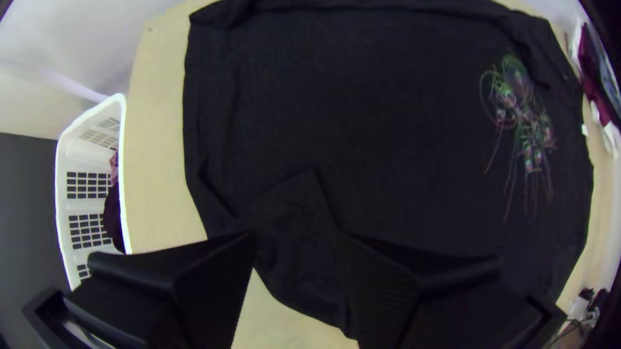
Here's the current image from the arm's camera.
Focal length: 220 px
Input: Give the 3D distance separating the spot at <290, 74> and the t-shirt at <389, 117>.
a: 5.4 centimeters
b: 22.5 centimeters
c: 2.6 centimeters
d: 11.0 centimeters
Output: d
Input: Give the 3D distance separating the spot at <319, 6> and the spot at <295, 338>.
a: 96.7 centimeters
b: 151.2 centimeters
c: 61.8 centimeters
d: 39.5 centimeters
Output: d
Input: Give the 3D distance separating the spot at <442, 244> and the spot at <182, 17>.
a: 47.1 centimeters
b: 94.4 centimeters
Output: a
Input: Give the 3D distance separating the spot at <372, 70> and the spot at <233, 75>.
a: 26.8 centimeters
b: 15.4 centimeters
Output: b
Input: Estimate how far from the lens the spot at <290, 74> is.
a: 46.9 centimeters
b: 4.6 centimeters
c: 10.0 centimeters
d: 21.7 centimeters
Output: d
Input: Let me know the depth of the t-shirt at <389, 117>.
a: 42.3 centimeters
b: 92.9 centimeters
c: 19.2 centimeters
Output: c
